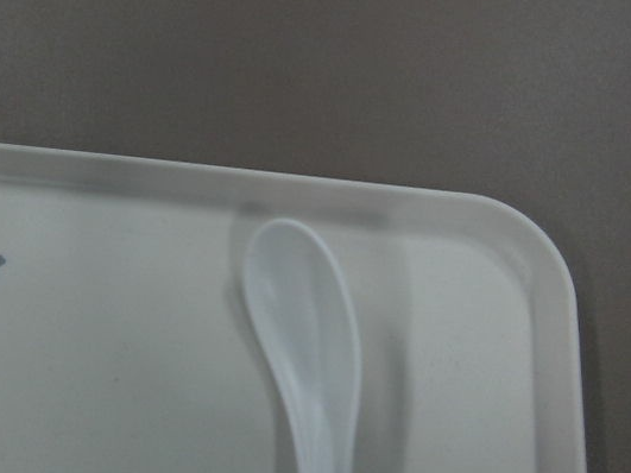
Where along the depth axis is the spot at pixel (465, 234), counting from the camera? 19.4 centimetres or so.
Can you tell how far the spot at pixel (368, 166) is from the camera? Maybe 20.6 centimetres.
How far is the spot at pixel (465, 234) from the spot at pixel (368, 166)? Around 4.2 centimetres, point to point.
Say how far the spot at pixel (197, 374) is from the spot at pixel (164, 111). I get 10.1 centimetres.
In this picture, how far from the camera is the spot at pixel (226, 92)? 21.5 centimetres or so.
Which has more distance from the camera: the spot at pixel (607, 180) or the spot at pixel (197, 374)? The spot at pixel (607, 180), it's more distant.
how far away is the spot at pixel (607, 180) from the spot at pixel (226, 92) Around 14.7 centimetres, point to point.
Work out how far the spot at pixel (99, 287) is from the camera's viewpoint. Roughly 18.5 centimetres from the viewpoint.
